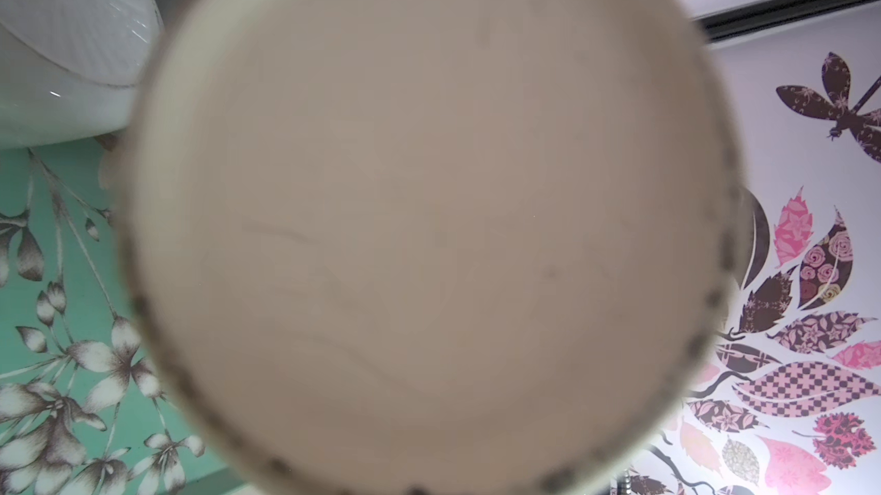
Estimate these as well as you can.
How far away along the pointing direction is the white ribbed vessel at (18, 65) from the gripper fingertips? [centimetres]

approx. 5.7 centimetres

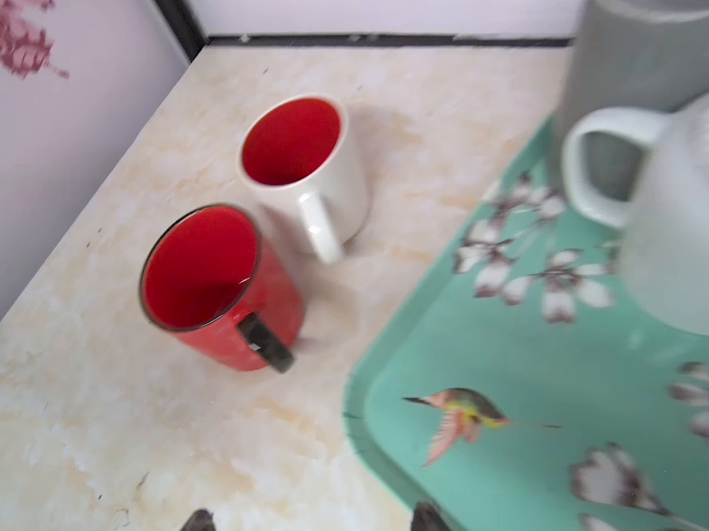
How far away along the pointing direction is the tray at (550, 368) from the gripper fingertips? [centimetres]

approx. 12.7 centimetres

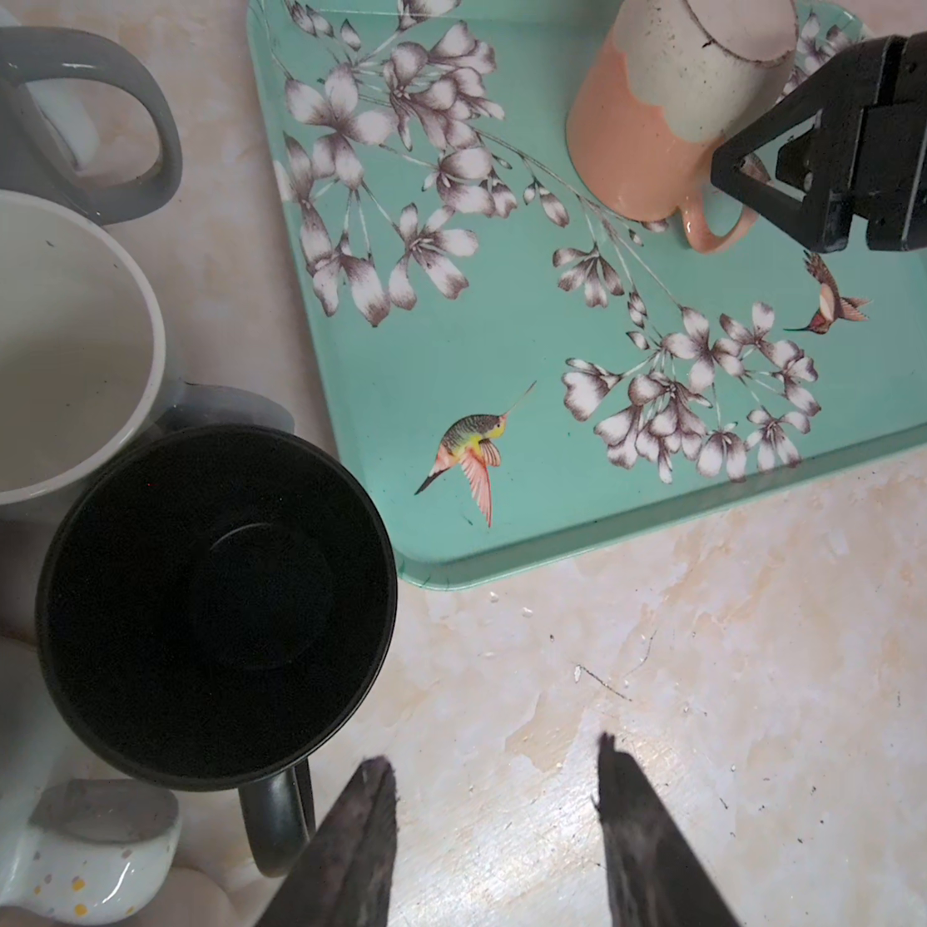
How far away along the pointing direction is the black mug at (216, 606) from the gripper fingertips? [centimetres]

approx. 12.6 centimetres

